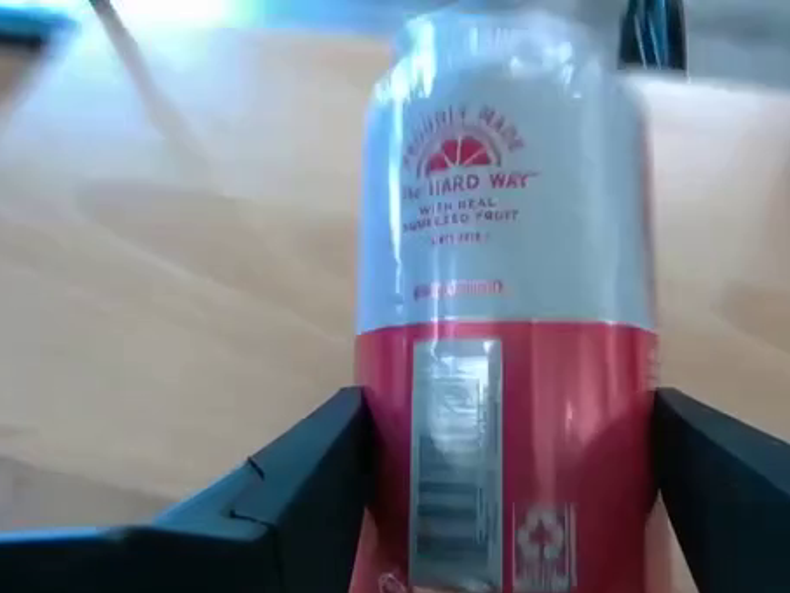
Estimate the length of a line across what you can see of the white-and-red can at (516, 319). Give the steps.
Real span ≈ 5.1 cm
Edge pixels: (358, 317), (654, 321)
Span in the image = √((654 − 358)² + (321 − 317)²) = 296 px
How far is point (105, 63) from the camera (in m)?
0.238
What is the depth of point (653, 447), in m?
0.096
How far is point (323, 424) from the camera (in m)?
0.085
